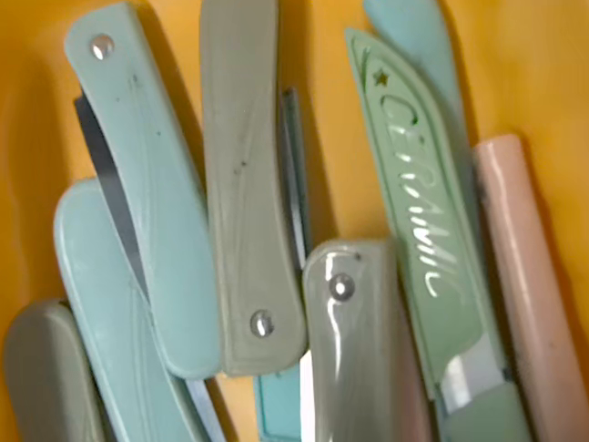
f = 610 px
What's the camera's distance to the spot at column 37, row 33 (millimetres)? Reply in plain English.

Looking through the camera, the spot at column 37, row 33 is about 171 mm away.

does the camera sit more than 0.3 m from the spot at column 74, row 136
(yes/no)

No

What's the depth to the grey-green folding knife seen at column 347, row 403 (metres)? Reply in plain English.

The grey-green folding knife seen at column 347, row 403 lies at roughly 0.143 m from the camera.

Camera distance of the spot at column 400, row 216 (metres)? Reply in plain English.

Looking through the camera, the spot at column 400, row 216 is about 0.151 m away.

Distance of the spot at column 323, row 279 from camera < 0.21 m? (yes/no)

Yes

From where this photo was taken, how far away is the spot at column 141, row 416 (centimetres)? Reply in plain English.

The camera sees the spot at column 141, row 416 at a depth of 16.0 cm.

